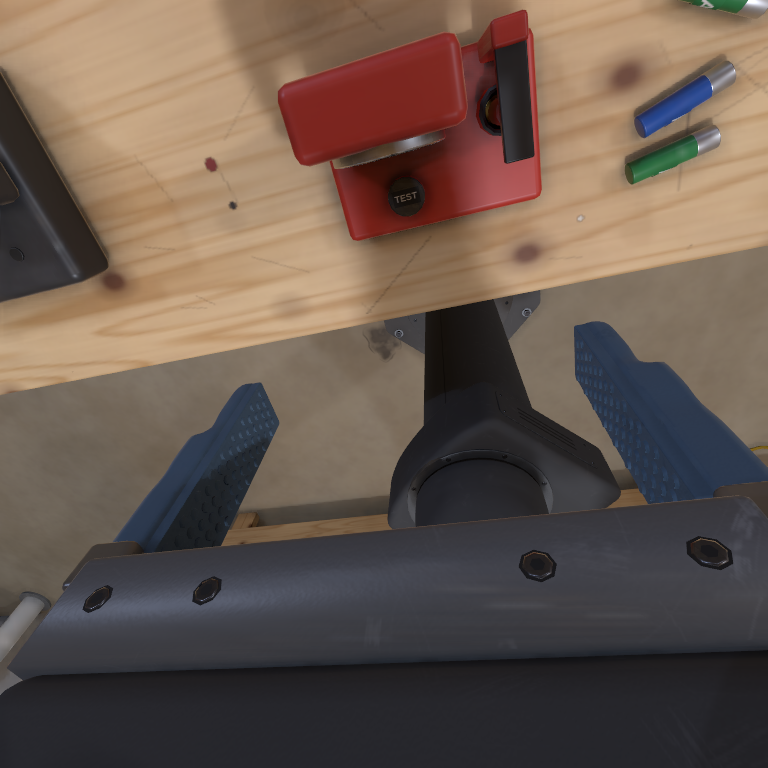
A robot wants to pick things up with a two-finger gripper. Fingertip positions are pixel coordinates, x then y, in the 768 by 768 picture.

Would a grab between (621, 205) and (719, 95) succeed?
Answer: No

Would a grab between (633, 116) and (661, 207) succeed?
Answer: No

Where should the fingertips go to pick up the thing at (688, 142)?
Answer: [[606, 176], [732, 129]]

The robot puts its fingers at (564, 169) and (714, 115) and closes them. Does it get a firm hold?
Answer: No

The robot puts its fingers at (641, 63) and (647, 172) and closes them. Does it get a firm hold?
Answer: No

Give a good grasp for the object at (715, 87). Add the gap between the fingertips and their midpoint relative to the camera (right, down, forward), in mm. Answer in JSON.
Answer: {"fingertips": [[602, 135], [762, 64]], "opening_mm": 86, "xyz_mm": [175, -168, 255]}

